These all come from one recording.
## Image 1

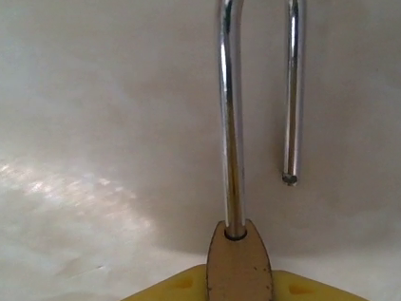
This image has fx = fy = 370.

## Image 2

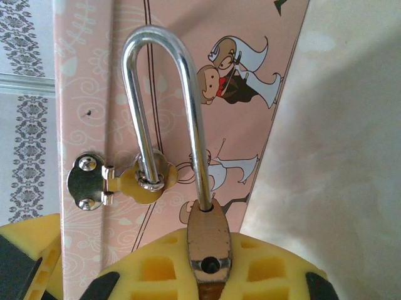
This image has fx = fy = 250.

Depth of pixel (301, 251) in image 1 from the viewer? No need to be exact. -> ~4 inches
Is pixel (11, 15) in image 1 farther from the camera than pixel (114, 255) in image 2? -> no
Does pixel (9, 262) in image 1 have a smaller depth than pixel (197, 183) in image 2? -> no
